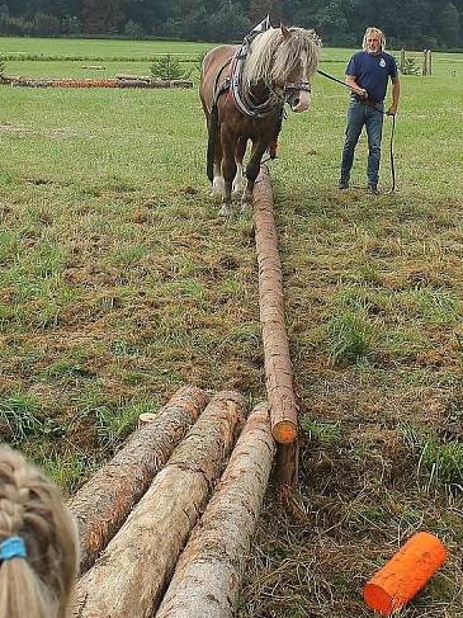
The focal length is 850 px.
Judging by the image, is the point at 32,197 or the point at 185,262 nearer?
the point at 185,262

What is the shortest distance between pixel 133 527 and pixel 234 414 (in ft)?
4.82

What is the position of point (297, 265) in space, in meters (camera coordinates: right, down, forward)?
(0.55, -0.36, 7.13)

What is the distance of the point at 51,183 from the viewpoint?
975 centimetres

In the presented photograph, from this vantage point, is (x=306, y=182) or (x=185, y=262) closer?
(x=185, y=262)

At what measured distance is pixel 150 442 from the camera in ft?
13.7

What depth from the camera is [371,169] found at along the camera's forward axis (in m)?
9.47

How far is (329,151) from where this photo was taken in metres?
12.8

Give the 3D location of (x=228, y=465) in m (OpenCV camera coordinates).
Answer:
(-0.01, 0.76, 4.11)

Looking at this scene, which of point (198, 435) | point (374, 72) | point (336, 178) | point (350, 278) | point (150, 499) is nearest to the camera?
point (150, 499)

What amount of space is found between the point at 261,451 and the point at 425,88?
2172cm

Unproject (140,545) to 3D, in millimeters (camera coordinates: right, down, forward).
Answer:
(-344, 888, 3170)

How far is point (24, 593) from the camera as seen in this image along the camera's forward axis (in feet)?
3.89

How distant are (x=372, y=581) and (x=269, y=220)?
4636mm

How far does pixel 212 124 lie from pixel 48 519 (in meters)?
8.26

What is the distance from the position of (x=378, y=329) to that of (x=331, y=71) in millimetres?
25157

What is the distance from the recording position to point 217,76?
29.5 feet

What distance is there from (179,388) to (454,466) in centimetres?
167

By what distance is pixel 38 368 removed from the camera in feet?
17.5

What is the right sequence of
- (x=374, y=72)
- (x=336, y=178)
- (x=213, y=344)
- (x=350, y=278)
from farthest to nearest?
1. (x=336, y=178)
2. (x=374, y=72)
3. (x=350, y=278)
4. (x=213, y=344)

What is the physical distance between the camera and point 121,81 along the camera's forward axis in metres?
23.3

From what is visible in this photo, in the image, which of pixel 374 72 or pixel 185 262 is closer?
pixel 185 262

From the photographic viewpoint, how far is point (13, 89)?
20937mm
